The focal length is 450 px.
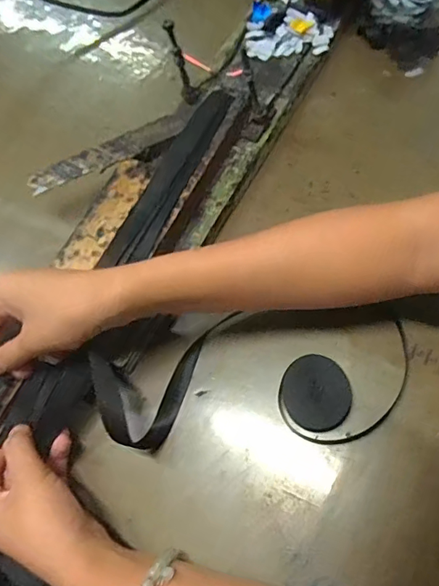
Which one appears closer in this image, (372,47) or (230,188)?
(230,188)

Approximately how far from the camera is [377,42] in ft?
1.725

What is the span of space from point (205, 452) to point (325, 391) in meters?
0.111

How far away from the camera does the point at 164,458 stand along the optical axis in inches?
14.48

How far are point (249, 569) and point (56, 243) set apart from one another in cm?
35.6

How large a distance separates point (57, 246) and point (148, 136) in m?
0.142

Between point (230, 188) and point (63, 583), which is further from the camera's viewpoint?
point (230, 188)

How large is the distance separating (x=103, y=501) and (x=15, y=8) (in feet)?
1.989

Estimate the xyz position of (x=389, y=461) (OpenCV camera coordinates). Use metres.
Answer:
(0.139, 0.139, 0.323)

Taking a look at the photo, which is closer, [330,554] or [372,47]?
[330,554]

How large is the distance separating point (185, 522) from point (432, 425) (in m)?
0.209

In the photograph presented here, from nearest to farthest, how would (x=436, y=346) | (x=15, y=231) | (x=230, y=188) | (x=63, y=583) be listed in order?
(x=63, y=583)
(x=436, y=346)
(x=230, y=188)
(x=15, y=231)

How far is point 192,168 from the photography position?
0.455 m

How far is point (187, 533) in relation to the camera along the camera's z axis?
13.15 inches

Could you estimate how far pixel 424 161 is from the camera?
1.502 feet

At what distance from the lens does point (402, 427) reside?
331 mm

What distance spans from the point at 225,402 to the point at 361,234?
0.181 m

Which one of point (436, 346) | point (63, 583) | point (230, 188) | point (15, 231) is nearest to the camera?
point (63, 583)

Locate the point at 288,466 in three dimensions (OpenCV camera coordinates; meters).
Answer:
(0.059, 0.144, 0.343)

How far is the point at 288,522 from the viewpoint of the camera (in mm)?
323

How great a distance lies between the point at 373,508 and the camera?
31.3cm

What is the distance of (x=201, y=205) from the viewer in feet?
1.487

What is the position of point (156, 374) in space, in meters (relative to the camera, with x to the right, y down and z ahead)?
(-0.046, 0.076, 0.400)
